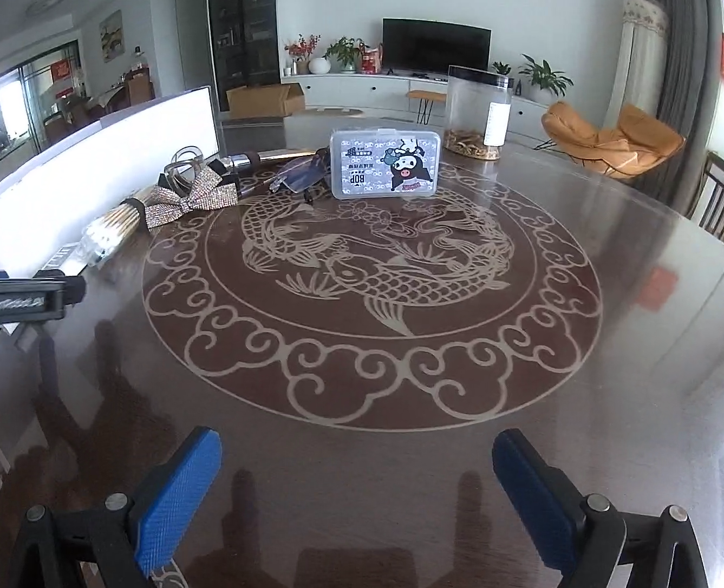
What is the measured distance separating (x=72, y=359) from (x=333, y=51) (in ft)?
10.705

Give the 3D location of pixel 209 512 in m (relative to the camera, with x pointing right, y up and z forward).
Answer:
(-0.059, -0.082, 0.098)

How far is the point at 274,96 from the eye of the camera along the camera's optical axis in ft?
8.078

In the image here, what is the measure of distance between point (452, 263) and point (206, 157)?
1.202ft

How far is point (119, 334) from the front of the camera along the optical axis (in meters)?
0.164

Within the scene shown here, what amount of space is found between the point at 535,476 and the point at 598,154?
189.3 cm

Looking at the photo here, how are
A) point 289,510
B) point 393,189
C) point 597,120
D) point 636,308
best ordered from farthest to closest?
1. point 597,120
2. point 393,189
3. point 636,308
4. point 289,510

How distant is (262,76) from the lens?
2.760 meters

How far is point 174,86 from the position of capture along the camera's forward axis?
323.8 centimetres

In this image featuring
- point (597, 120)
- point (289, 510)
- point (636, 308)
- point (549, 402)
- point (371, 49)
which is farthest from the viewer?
point (371, 49)

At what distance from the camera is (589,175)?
16.49 inches

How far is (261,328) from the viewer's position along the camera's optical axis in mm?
169

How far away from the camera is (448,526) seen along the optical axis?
0.098 m

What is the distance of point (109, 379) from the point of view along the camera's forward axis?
0.461 ft

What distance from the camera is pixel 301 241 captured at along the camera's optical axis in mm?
229

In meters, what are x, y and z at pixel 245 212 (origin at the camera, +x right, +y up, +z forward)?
(-0.098, 0.071, 0.265)

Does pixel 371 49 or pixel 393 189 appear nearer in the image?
pixel 393 189

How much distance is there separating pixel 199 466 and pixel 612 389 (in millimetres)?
199

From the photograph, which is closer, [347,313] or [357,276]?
[347,313]

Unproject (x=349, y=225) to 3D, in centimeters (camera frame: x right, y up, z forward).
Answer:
(-0.9, 5.1, 24.6)

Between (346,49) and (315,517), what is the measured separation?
328.3 cm

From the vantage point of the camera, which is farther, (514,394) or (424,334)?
(424,334)

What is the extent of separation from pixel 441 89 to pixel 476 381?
2802 mm
